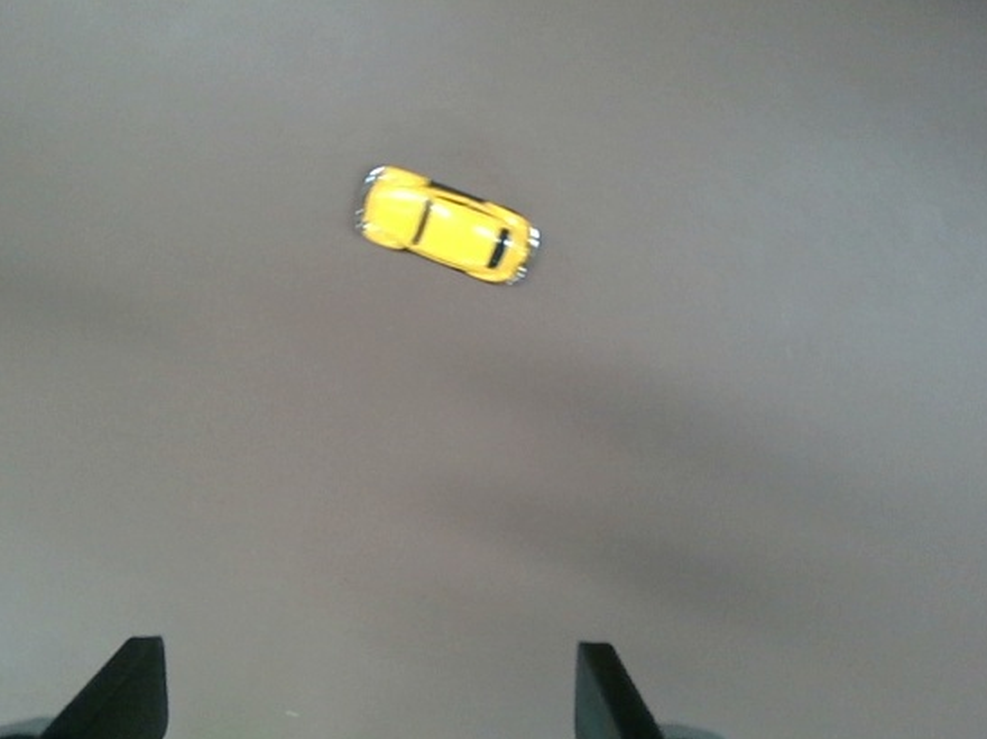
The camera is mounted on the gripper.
How far in front of the tool tip does the yellow beetle car sit along the approach axis, ignoring sideways offset?
approx. 27.3 centimetres
Left/right offset of the yellow beetle car with respect to the end effector?
right 0.5 centimetres
